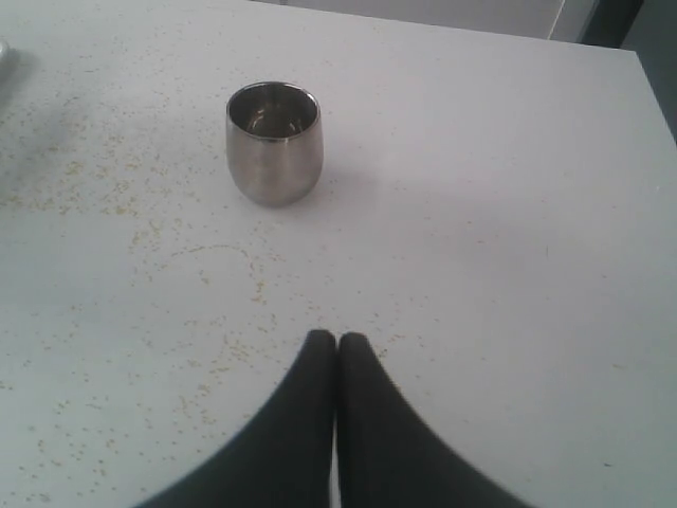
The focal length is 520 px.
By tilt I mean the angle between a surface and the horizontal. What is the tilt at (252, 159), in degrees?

88

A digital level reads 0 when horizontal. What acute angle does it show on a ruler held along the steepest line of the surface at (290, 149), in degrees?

84

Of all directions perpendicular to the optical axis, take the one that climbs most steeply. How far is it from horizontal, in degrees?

37

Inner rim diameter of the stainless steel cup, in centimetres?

6.0

